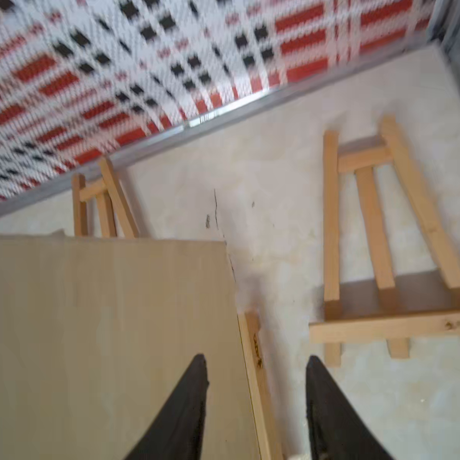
Query: how far till the fingertips are even with the pale wooden board located at (42, 337)
Use cm. Roughly is fine.
Result: 7
Query: do i go right to grab the pale wooden board located at (42, 337)? (yes/no)
Result: No
